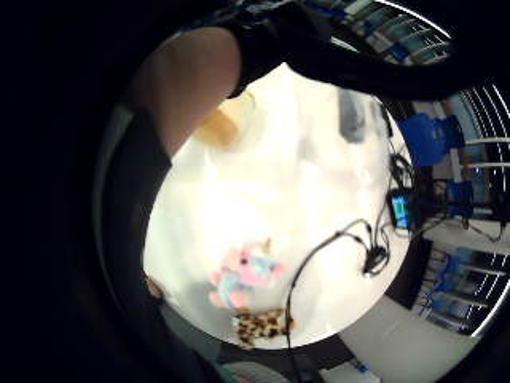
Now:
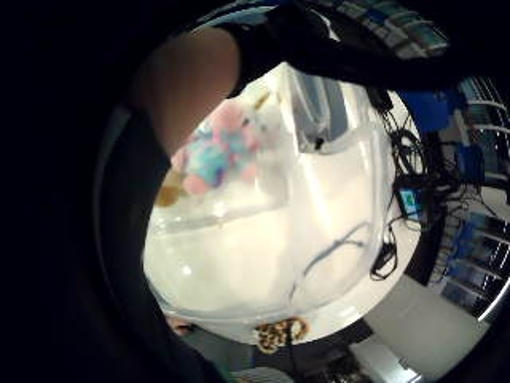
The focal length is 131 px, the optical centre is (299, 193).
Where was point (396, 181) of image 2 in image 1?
[388, 193]
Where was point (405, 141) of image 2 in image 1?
[399, 163]
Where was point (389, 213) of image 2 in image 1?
[382, 217]
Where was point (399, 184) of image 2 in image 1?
[391, 195]
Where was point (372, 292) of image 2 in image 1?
[358, 299]
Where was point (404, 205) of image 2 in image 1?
[394, 213]
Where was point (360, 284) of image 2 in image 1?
[352, 284]
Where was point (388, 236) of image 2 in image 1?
[380, 237]
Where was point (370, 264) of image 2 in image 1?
[362, 263]
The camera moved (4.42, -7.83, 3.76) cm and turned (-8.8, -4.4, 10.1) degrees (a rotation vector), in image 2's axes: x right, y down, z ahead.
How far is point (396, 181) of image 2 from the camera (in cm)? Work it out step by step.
Same point in image 1: (388, 193)
Lens distortion: too large to triangulate
Depth by eye ≈ 28.2 cm
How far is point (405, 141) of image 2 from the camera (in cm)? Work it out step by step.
Same point in image 1: (399, 163)
Lens distortion: too large to triangulate
Depth by eye ≈ 28.3 cm
